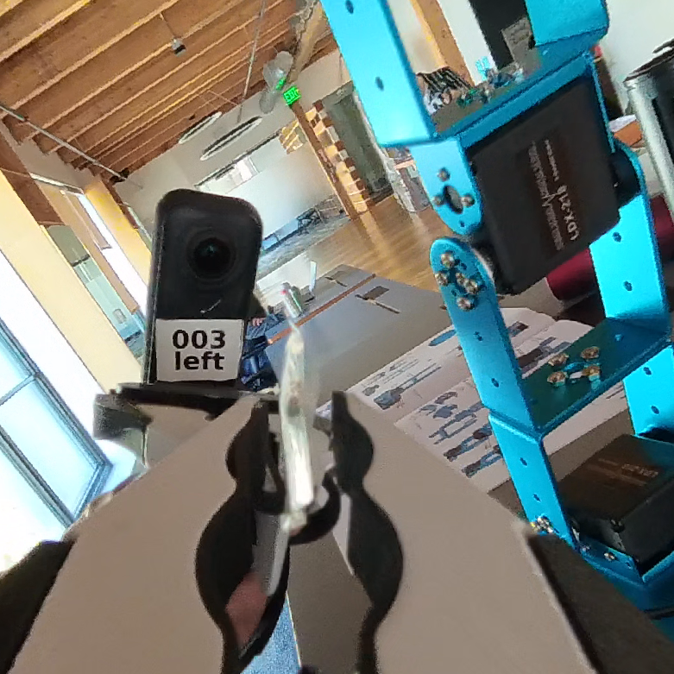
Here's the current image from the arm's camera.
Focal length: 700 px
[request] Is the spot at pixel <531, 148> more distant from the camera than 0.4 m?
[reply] nope
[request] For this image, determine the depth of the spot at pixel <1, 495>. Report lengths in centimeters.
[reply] ~347.2 cm
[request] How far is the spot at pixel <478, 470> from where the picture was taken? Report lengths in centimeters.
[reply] ~51.2 cm
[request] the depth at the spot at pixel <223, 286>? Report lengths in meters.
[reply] ~0.313 m
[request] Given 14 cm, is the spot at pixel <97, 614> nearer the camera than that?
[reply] yep
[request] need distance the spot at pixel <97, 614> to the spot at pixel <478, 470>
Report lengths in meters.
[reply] ~0.461 m
